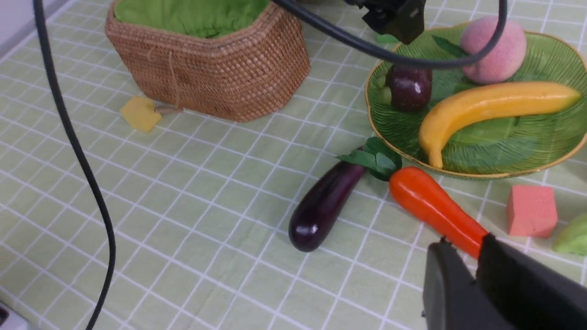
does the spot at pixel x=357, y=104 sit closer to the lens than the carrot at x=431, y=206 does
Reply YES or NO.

NO.

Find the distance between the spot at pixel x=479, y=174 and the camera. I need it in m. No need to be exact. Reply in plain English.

I'd say 0.45 m.

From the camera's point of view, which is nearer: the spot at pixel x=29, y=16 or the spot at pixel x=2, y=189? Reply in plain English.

The spot at pixel x=2, y=189, by the look of it.

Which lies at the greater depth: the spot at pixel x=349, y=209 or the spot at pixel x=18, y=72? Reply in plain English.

Farther: the spot at pixel x=18, y=72

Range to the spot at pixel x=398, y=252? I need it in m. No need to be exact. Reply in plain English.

0.42 m, roughly.

